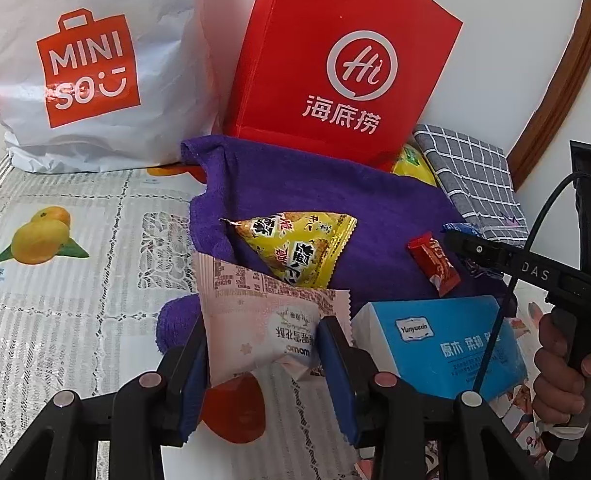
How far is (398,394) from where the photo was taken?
0.068 metres

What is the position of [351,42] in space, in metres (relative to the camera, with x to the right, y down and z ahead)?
(0.062, -0.200, 0.254)

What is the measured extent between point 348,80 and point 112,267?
0.288 m

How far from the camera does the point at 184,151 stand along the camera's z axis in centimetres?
27.7

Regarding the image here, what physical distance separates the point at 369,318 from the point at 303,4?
0.271m

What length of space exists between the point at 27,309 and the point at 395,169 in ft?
1.467

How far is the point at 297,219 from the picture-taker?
0.210 meters

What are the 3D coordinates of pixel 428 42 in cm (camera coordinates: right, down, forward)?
(15.9, -22.6, 26.5)

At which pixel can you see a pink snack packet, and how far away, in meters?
(267, 323), 0.109 meters

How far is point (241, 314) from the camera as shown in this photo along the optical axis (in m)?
0.105

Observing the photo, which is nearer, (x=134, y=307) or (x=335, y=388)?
(x=335, y=388)

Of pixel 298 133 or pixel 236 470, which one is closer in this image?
pixel 236 470

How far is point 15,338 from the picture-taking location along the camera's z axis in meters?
0.118

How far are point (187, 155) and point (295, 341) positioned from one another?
0.241 metres

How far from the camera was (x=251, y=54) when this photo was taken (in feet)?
0.874

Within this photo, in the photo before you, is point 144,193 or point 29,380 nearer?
point 29,380

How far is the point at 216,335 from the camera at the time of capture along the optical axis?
0.096 m

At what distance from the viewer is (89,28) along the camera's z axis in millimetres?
146
